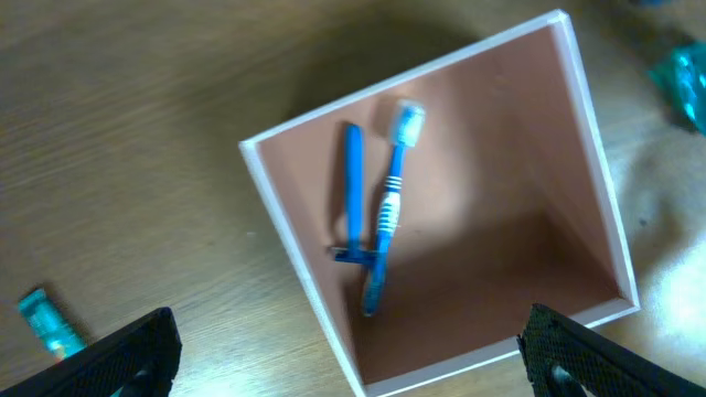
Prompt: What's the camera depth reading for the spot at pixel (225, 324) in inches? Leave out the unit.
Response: 13.1

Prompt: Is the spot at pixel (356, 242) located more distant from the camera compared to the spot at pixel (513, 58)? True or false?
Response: True

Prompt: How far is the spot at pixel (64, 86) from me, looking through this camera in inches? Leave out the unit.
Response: 11.4

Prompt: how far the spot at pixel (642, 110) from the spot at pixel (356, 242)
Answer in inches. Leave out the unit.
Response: 10.3

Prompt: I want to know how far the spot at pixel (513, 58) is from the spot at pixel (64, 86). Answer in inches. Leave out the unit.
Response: 14.0

